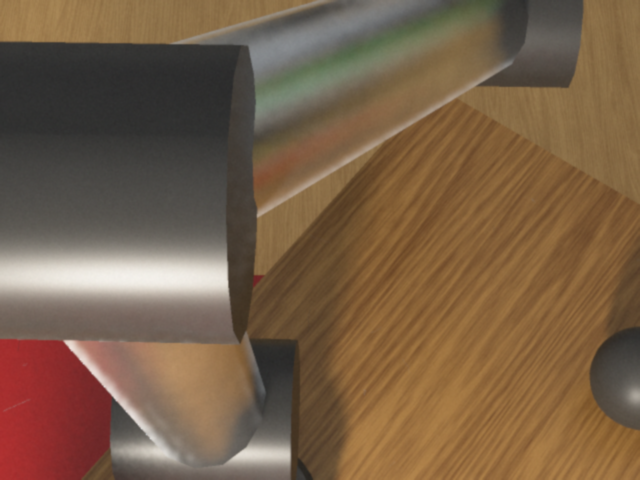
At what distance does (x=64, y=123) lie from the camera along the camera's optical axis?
0.215m

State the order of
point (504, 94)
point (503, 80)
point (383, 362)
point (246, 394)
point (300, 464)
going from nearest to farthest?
point (246, 394) < point (503, 80) < point (300, 464) < point (383, 362) < point (504, 94)

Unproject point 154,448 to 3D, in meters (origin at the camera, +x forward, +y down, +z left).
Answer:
(0.436, 0.081, 0.064)

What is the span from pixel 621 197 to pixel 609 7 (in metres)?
1.042

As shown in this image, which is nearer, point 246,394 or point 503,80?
point 246,394

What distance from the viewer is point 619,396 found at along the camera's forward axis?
0.598m

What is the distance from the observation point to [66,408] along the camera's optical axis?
647 mm

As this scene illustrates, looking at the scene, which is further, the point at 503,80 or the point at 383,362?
the point at 383,362

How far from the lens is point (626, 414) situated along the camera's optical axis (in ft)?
1.971

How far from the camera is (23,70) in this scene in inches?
8.73

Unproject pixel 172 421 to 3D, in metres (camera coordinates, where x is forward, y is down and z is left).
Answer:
(0.356, 0.057, 0.047)

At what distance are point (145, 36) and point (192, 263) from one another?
149.8 cm

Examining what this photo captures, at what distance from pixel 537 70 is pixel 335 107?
194mm

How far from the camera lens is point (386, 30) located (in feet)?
1.116

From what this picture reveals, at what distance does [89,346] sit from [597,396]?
401mm

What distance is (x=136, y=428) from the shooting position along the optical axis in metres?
0.435

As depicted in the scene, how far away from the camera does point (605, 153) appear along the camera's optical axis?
5.061 feet

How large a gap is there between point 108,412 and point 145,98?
0.455 meters

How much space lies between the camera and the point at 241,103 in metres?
0.234

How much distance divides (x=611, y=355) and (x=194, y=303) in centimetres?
42.7

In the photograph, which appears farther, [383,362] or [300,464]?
[383,362]

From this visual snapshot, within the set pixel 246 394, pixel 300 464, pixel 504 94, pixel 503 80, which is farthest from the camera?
pixel 504 94

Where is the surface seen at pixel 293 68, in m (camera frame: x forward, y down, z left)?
(0.287, -0.044, 0.007)
